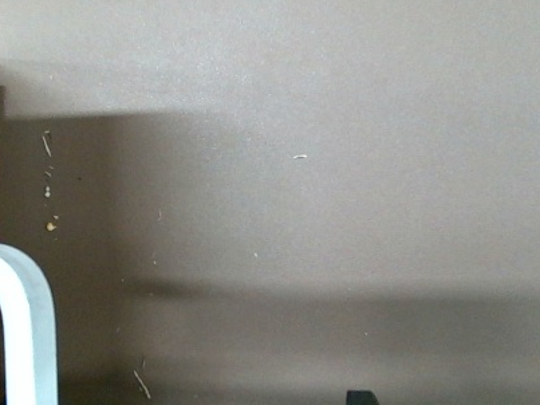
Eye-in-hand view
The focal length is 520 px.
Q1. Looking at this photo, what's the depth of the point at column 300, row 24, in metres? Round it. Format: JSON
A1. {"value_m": 0.26}

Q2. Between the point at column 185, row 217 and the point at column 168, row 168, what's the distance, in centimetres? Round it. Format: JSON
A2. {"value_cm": 3}

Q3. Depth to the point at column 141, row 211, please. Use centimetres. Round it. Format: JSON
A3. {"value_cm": 27}

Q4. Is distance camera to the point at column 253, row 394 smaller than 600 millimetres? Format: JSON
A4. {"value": true}

